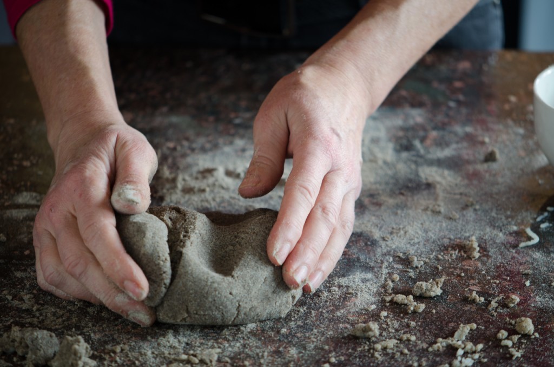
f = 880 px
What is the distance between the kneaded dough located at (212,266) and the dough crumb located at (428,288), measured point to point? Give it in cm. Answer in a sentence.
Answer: The dough crumb located at (428,288) lies at a distance from the kneaded dough located at (212,266) of about 16.7 centimeters.
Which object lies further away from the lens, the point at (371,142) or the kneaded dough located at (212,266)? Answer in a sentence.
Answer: Seen from the camera, of the point at (371,142) and the kneaded dough located at (212,266) the further one is the point at (371,142).
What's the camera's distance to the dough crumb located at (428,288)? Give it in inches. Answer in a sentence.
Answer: Relative to the camera, the dough crumb located at (428,288) sits at a depth of 26.8 inches.
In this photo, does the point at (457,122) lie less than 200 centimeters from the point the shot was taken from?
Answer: Yes.
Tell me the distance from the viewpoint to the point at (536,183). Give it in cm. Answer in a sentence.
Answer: Measured from the camera, the point at (536,183) is 83.2 centimeters away.
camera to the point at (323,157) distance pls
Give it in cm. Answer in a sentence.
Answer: The point at (323,157) lies at roughly 72.1 centimeters from the camera.
